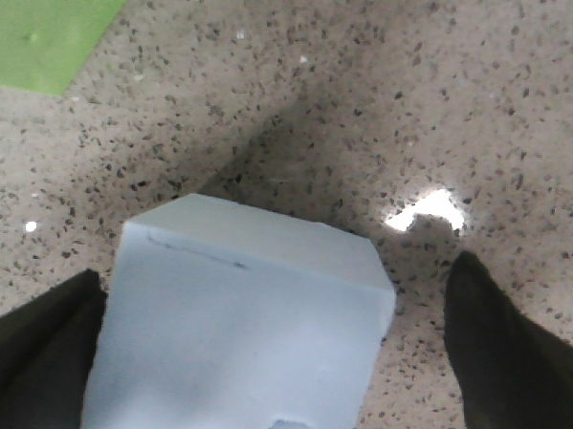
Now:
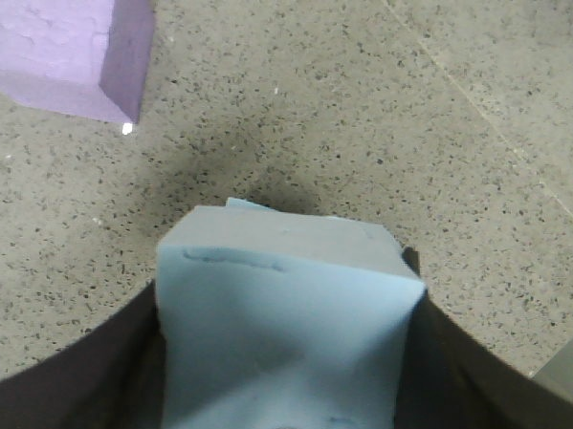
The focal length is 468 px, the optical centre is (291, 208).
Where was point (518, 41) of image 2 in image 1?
out of view
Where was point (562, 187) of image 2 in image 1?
out of view
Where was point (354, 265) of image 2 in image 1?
moved
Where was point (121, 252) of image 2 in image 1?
[524, 155]
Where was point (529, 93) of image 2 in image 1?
out of view
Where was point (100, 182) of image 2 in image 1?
[518, 30]
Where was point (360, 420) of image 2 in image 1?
moved
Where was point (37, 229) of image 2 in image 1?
[401, 95]
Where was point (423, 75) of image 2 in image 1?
out of view
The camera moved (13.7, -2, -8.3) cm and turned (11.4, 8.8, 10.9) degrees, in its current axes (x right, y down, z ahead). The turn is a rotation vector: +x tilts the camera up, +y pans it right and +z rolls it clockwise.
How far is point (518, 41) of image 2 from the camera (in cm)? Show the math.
Match in image 1: out of view, so can't triangulate
Estimated depth ≈ 27.0 cm
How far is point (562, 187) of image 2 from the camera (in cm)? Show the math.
Match in image 1: out of view, so can't triangulate
Estimated depth ≈ 26.5 cm
